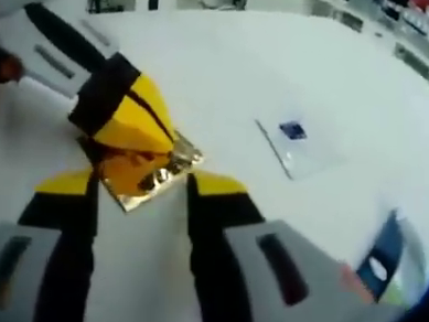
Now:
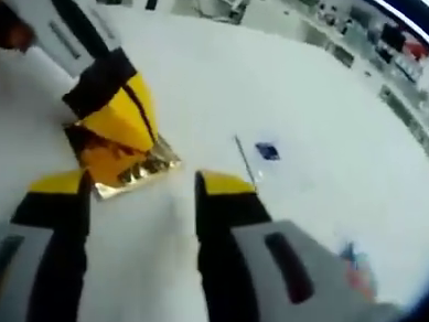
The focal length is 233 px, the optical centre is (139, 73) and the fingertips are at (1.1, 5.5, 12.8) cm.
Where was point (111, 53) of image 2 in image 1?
[108, 61]
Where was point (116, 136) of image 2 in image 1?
[131, 144]
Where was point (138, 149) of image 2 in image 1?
[158, 152]
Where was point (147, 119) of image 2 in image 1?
[160, 121]
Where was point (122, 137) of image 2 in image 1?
[138, 144]
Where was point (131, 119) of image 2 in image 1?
[144, 125]
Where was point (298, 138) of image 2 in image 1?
[320, 112]
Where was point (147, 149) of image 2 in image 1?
[168, 150]
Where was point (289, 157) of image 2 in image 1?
[315, 133]
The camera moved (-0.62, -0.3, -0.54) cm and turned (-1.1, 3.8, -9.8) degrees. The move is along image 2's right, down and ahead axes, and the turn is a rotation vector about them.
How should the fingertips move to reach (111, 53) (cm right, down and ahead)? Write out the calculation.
Match in image 1: (108, 61)
Lens distortion: too large to triangulate
Depth ≈ 15.0 cm
Right of the camera = (x - centre x) * depth / focal length = (111 - 139) * 15.0 / 233 = -1.8 cm
Down from the camera = (y - centre y) * depth / focal length = (53 - 73) * 15.0 / 233 = -1.3 cm
Offset = (right, down, depth) - fingertips = (-1.8, -1.3, 15.0) - (1.1, 5.5, 12.8) = (-2.9, -6.8, 2.2) cm
Would closing now pinch that exact spot? no
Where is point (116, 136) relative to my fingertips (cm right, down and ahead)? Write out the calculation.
Match in image 1: (131, 144)
Lens distortion: small
With the camera's turn undone = (131, 144) rotated by (1.1, -3.8, 9.8) degrees = (104, 136)
Disparity in x = 104 - 116 = -12 px
Pixels from centre = 104 - 139 = -35 px
Depth = (focal length * move right - pixels from centre * move ahead) / disparity = (233 * (-0.62) - (-35) * (-0.54)) / (-12) = (-144.46 - 18.9) / (-12) = -163.36 / (-12) = 13.6 cm
Right of the camera = (x - centre x) * depth / focal length = (116 - 139) * 13.6 / 233 = -1.3 cm
Down from the camera = (y - centre y) * depth / focal length = (136 - 73) * 13.6 / 233 = 3.7 cm
Offset = (right, down, depth) - fingertips = (-1.3, 3.7, 13.6) - (1.1, 5.5, 12.8) = (-2.4, -1.8, 0.8) cm
Would closing now pinch that exact spot? maybe
